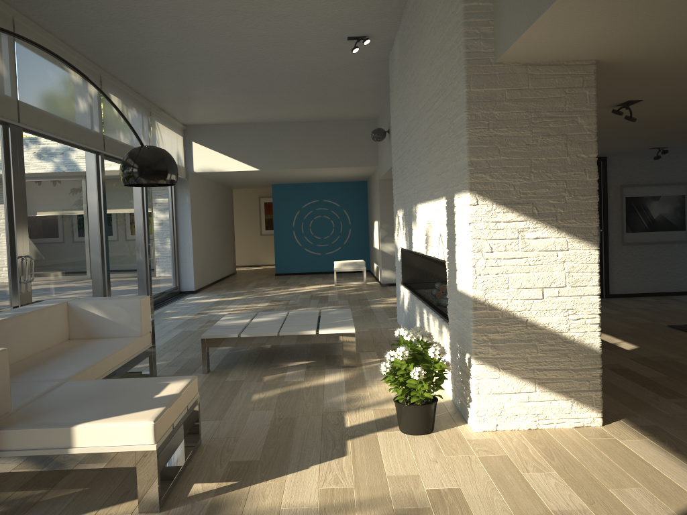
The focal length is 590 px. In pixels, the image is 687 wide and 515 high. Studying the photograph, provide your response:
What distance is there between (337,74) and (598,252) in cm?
512

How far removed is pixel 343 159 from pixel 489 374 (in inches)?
315

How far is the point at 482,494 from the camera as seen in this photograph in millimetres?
2456

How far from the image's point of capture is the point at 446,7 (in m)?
3.49

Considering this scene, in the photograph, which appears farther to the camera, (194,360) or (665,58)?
(194,360)

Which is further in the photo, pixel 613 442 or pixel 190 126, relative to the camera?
pixel 190 126

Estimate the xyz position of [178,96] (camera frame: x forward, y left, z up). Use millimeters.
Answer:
(8407, 2337, 2172)

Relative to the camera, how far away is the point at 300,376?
4516 mm

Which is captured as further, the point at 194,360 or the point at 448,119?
the point at 194,360

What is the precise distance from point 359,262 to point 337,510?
9064 millimetres

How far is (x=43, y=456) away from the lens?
238cm

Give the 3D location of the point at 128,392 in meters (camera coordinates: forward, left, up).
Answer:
(2.84, 1.03, -0.68)

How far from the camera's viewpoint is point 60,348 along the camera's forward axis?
13.2 feet

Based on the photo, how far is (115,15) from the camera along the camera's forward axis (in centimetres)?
523

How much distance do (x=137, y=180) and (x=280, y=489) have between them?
1580 millimetres

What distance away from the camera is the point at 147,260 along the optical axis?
8.77m

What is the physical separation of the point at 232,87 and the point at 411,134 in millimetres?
3727

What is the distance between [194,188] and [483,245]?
8.84 m

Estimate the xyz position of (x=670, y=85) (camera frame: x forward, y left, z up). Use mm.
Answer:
(3813, -2096, 1054)

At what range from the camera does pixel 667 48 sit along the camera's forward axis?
2.96 metres

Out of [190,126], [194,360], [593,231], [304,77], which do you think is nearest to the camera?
[593,231]

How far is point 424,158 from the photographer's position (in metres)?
4.52

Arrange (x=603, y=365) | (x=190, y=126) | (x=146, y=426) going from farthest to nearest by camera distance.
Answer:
(x=190, y=126) → (x=603, y=365) → (x=146, y=426)
